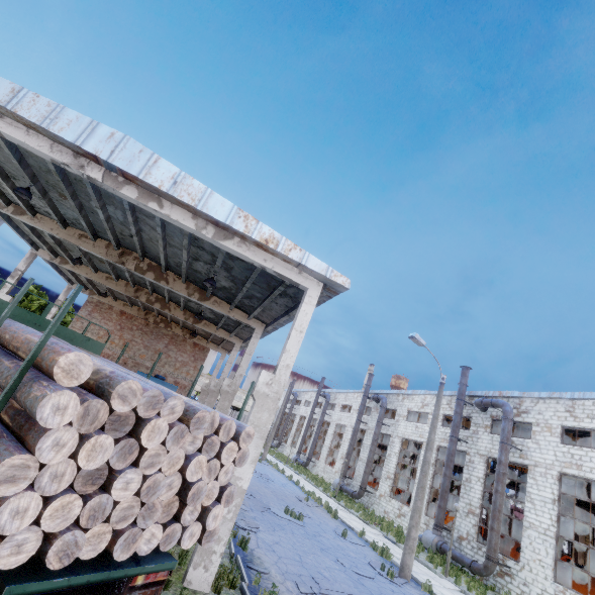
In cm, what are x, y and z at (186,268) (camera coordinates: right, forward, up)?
(-464, 1341, 121)

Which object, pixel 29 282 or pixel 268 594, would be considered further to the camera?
pixel 268 594

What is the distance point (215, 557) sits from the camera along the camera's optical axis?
7.09 meters

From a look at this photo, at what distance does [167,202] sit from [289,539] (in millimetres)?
13032

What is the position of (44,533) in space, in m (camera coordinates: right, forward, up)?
(-2.37, 2.95, -2.22)

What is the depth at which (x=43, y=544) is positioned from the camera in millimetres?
2872

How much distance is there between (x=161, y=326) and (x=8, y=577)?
2538 centimetres

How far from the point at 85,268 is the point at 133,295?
3.17 metres

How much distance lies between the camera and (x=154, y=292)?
20570 millimetres

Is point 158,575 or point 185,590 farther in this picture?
point 185,590

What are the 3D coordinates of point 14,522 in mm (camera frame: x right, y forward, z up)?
(-2385, 2645, -1897)

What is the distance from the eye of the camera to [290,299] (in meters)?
12.2

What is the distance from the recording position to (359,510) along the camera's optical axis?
2518cm

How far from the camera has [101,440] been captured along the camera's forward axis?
315 centimetres

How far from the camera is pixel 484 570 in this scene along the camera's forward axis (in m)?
17.5

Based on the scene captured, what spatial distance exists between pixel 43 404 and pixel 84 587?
246 centimetres

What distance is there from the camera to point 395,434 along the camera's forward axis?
30810mm

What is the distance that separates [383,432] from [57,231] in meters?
31.4

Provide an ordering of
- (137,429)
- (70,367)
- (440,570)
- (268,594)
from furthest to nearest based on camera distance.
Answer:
(440,570)
(268,594)
(137,429)
(70,367)

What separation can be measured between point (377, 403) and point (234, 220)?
32.1 metres

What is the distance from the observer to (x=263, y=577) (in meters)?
8.57

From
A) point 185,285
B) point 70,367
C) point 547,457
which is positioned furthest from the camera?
point 547,457

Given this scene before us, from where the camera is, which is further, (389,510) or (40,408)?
(389,510)
